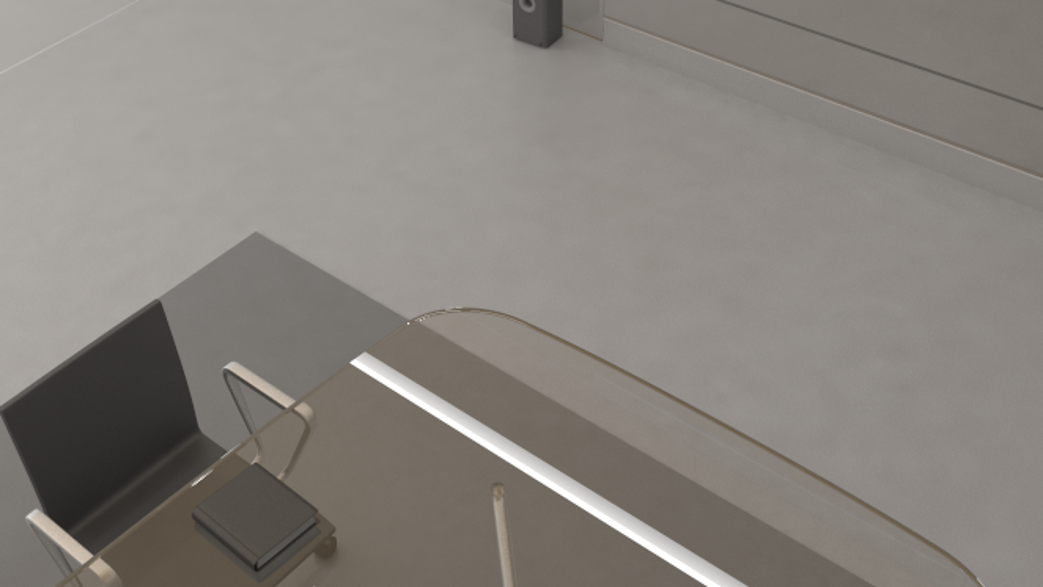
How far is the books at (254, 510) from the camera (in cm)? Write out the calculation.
Edges: (222, 485), (291, 546)
Real size ≈ 17.3 cm
Apparent size = √((291 - 222)² + (546 - 485)²) = 92 px
Focal length ≈ 1400 px
Depth = focal length · real size / apparent size = 1400 · 17.3 / 92 = 263.3 cm
